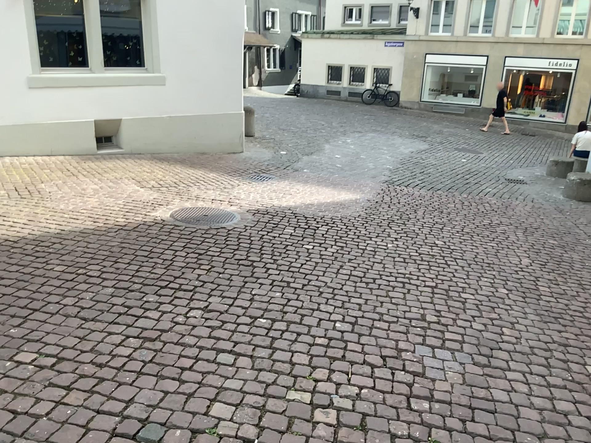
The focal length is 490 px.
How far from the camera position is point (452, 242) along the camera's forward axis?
4.89 m

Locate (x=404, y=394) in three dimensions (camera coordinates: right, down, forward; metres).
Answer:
(0.55, 0.84, 2.37)

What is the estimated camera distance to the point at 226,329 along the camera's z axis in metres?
2.83

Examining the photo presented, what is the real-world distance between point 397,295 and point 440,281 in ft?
1.76

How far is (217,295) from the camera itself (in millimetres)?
3254

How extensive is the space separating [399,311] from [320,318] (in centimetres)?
56

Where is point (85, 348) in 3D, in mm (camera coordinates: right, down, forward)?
(-1047, 647, 2502)

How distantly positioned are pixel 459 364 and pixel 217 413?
136 centimetres

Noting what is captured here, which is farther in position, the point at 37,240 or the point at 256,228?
the point at 256,228

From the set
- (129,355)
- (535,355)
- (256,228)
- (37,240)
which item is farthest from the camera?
(256,228)

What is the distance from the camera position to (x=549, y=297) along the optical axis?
375 cm

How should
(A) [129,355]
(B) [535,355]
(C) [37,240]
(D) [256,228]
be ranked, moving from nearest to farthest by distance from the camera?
(A) [129,355] < (B) [535,355] < (C) [37,240] < (D) [256,228]

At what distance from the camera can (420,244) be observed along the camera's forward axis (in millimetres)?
4715

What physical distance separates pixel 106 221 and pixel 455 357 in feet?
11.1

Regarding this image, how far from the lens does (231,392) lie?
227cm

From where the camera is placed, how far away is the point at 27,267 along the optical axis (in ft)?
11.2

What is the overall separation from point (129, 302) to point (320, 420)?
4.92ft

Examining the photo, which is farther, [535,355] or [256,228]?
[256,228]

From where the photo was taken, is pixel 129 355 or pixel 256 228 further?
pixel 256 228

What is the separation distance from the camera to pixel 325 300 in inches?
131

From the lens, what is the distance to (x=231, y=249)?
13.6 feet

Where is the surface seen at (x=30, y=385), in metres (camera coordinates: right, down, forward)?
(-1.16, 0.73, 2.19)

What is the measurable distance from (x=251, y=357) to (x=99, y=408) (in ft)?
2.59
